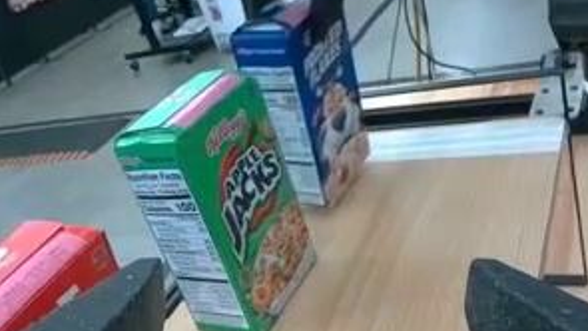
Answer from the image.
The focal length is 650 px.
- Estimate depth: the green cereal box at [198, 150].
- 11.6 inches
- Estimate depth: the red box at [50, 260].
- 8.5 inches
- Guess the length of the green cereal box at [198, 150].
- 5.0 inches
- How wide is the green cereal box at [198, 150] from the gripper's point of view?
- 3.1 inches
